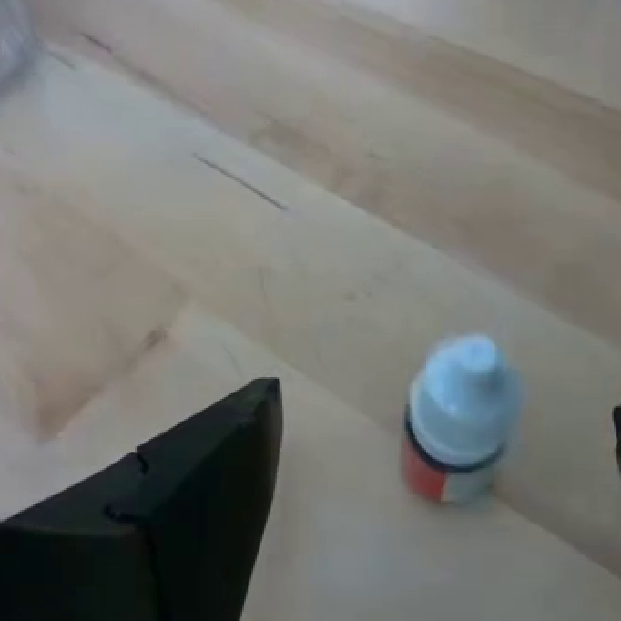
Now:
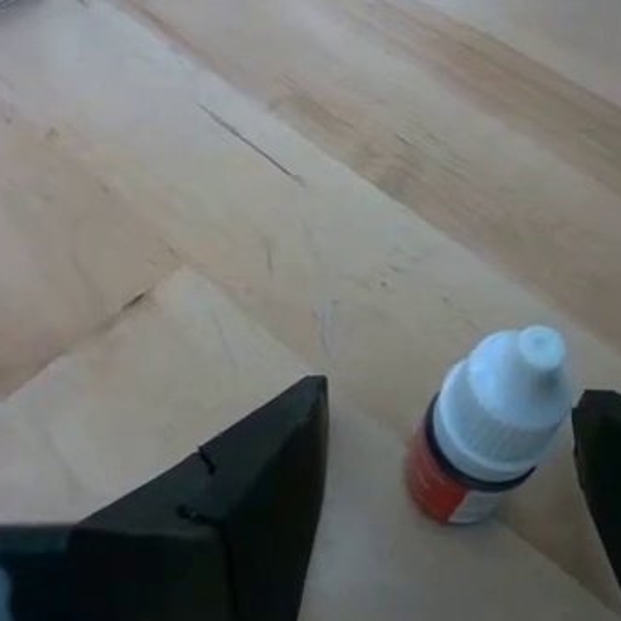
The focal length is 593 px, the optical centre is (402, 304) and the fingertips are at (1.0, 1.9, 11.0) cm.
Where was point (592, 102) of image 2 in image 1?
[556, 94]
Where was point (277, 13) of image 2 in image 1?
[248, 48]
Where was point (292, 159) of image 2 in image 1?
[275, 188]
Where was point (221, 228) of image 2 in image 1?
[220, 263]
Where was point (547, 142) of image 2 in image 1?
[513, 139]
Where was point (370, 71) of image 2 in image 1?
[340, 94]
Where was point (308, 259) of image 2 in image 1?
[299, 281]
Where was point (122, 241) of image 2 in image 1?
[139, 288]
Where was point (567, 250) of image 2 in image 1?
[538, 243]
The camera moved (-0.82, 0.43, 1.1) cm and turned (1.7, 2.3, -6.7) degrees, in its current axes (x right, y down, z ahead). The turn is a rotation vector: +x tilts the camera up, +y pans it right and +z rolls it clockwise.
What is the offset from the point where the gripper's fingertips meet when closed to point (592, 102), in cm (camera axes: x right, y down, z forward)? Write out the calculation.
Same point in image 1: (556, 94)
Lens distortion: small
Corrected for the turn = (556, 94) rotated by (-1.7, -2.3, 6.7) degrees = (551, 133)
Shift in x = 551 − 592 = -41 px
Pixels from centre = 551 − 402 = 149 px
Depth = (focal length × move right − pixels from centre × move ahead) ÷ shift = (593 × (-0.82) − 149 × 1.1) ÷ (-41) = (-486.26 − 163.9) ÷ (-41) = -650.16 ÷ (-41) = 15.9 cm
Right of the camera = (x − centre x) × depth ÷ focal length = (592 − 402) × 15.9 ÷ 593 = 5.1 cm
Down from the camera = (y − centre y) × depth ÷ focal length = (102 − 304) × 15.9 ÷ 593 = -5.4 cm
Offset = (right, down, depth) − fingertips = (5.1, -5.4, 15.9) − (1.0, 1.9, 11.0) = (4.1, -7.3, 4.9) cm
Between the fingers? no
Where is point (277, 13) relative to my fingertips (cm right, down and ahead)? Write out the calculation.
Same point in image 1: (248, 48)
Lens distortion: small
Corrected for the turn = (248, 48) rotated by (-1.7, -2.3, 6.7) degrees = (254, 49)
Shift in y = 49 − 13 = 36 px
Pixels from centre = 49 − 304 = -255 px
Depth = (focal length × move down − pixels from centre × move ahead) ÷ shift = (593 × 0.43 − (-255) × 1.1) ÷ 36 = (254.99 − (-280.5)) ÷ 36 = 535.49 ÷ 36 = 14.9 cm
Right of the camera = (x − centre x) × depth ÷ focal length = (277 − 402) × 14.9 ÷ 593 = -3.1 cm
Down from the camera = (y − centre y) × depth ÷ focal length = (13 − 304) × 14.9 ÷ 593 = -7.3 cm
Offset = (right, down, depth) − fingertips = (-3.1, -7.3, 14.9) − (1.0, 1.9, 11.0) = (-4.1, -9.2, 3.9) cm
Between the fingers? no
